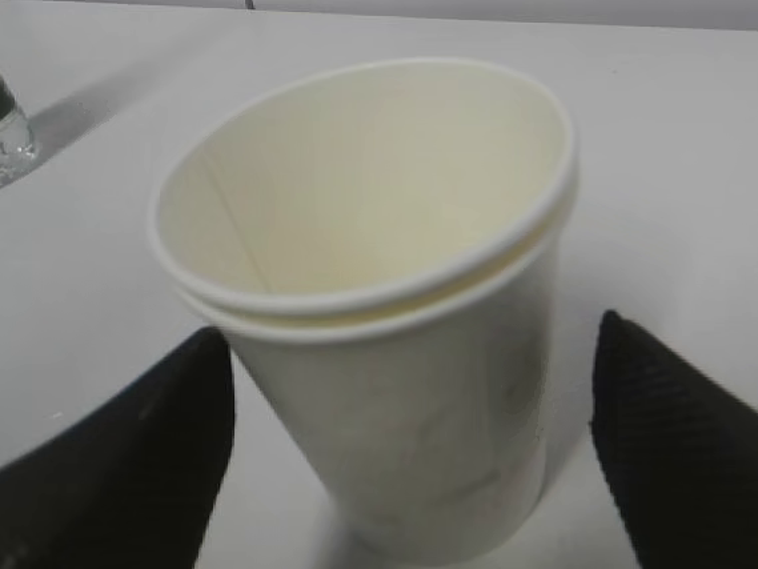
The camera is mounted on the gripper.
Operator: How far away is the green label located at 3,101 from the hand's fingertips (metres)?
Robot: About 0.291 metres
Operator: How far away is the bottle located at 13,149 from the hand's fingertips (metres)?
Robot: About 0.292 metres
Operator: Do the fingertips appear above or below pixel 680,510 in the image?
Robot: Above
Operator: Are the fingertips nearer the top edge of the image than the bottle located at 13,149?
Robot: No
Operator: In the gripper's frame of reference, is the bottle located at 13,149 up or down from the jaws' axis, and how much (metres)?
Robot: Down by 0.028 metres
